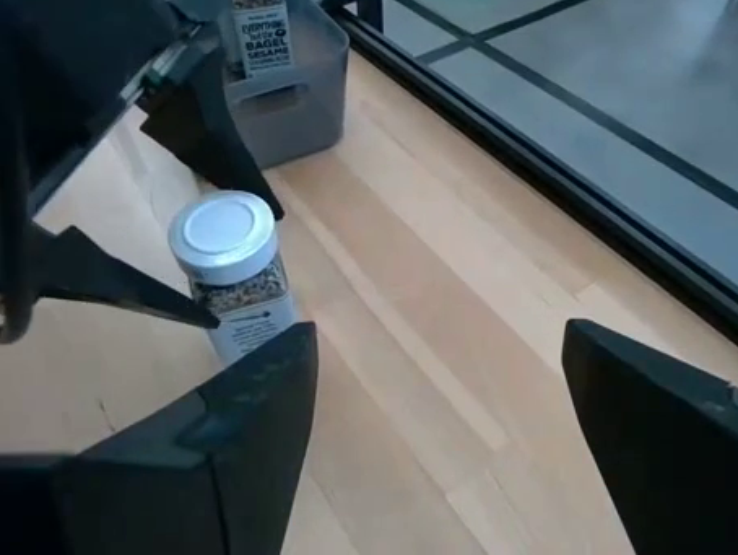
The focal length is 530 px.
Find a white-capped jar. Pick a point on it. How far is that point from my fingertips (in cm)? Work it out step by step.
Where the fingertips would meet: at (437, 352), depth ≈ 10.9 cm
White-capped jar: at (221, 228), depth ≈ 22.6 cm
Ahead = object depth - fingertip depth = 22.6 - 10.9 = 11.7 cm
Right of the fingertips ≈ -8.1 cm
Down from the fingertips ≈ -3.3 cm
Distance = √(ahead² + right² + down²) = √(11.7² + (-8.1)² + (-3.3)²) = 14.6 cm
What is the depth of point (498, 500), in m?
0.261
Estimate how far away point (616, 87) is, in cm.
204.9
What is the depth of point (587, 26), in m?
2.351
